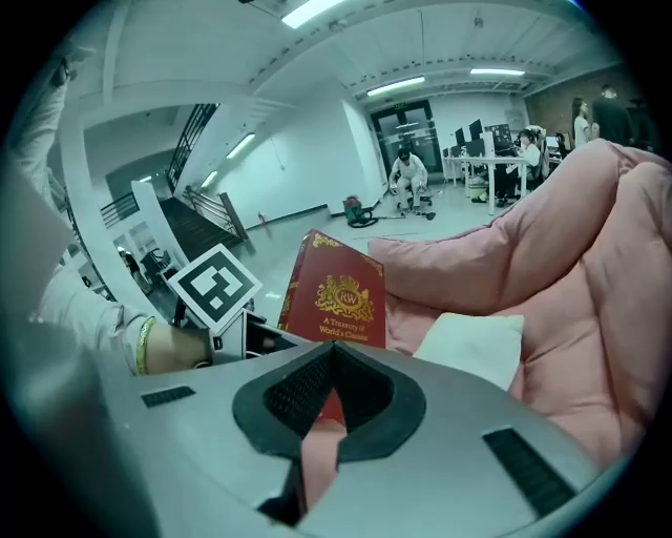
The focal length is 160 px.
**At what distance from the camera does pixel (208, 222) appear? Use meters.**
3.892 m

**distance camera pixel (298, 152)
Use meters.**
2.997 m

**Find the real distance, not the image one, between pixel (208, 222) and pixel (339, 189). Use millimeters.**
3954 mm

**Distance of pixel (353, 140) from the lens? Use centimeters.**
249.3 cm

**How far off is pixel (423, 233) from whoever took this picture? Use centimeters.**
169.8 cm

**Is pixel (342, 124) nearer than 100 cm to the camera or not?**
no

